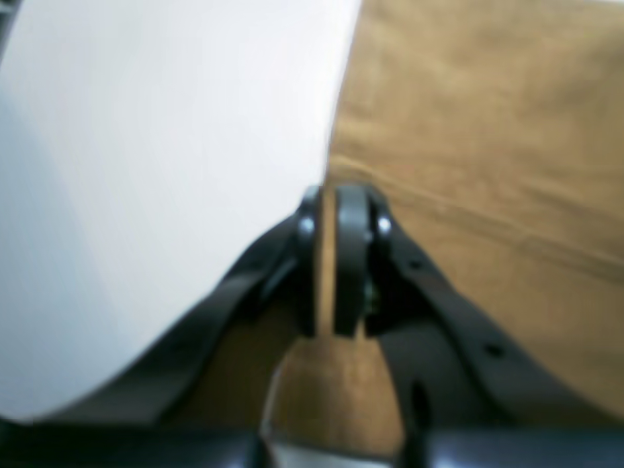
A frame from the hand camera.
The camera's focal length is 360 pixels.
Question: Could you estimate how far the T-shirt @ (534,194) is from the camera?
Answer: roughly 169 mm

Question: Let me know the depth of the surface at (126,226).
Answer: roughly 217 mm

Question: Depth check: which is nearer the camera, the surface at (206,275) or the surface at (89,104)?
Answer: the surface at (206,275)

